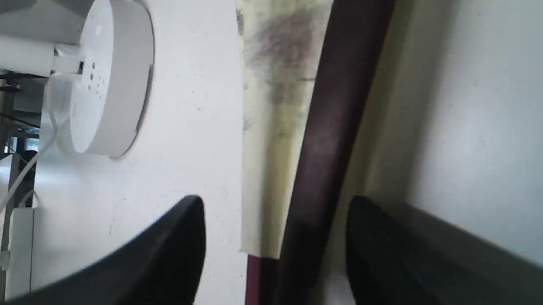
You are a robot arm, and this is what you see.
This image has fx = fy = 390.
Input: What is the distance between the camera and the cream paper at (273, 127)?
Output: Approximately 13.0 centimeters
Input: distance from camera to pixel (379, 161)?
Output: Approximately 12.2 centimeters
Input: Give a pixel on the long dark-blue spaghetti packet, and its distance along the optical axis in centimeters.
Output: Not in this picture
